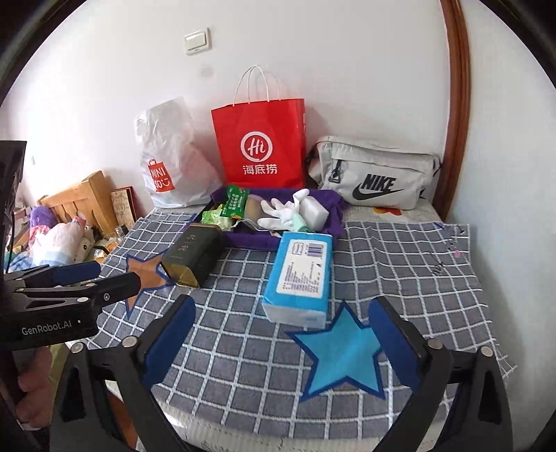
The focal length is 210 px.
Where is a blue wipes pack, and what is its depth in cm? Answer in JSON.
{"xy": [296, 292], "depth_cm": 29.0}
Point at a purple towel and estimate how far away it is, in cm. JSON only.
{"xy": [242, 237], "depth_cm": 43.1}
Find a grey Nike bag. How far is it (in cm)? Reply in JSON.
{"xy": [371, 175], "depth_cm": 49.3}
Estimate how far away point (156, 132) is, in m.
0.437
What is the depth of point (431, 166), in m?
0.469
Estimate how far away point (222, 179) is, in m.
0.642
